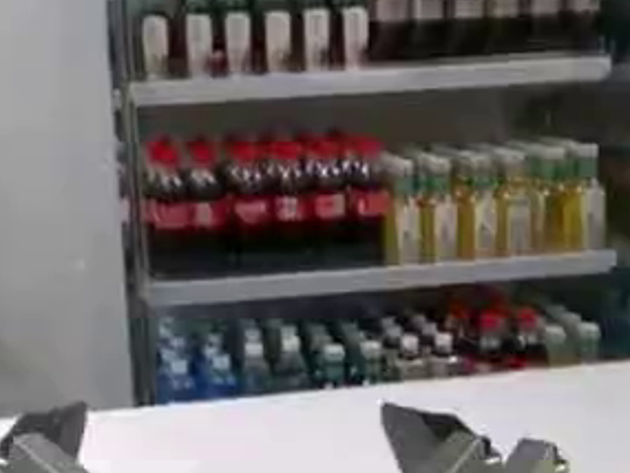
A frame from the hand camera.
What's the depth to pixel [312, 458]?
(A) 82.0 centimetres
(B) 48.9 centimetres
B

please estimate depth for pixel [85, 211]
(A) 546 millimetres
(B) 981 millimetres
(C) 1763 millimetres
C

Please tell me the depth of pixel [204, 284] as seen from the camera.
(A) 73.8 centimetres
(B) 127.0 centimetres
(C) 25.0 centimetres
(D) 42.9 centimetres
B

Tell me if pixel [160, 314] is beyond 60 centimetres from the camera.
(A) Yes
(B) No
A

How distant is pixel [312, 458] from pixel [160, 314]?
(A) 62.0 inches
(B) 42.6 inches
B

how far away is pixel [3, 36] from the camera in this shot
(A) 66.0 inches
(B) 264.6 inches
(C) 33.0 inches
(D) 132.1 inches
A

